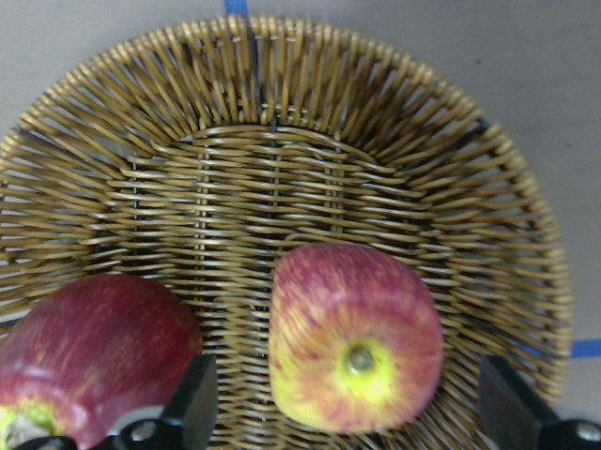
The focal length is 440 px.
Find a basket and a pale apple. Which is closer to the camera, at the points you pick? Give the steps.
Basket: pixel (208, 147), depth ≈ 19.5 cm
Pale apple: pixel (355, 328), depth ≈ 14.1 cm
Compare the depths: 14.1 < 19.5
Answer: pale apple
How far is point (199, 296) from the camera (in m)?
0.211
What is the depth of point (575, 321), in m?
0.210
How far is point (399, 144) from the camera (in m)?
0.181
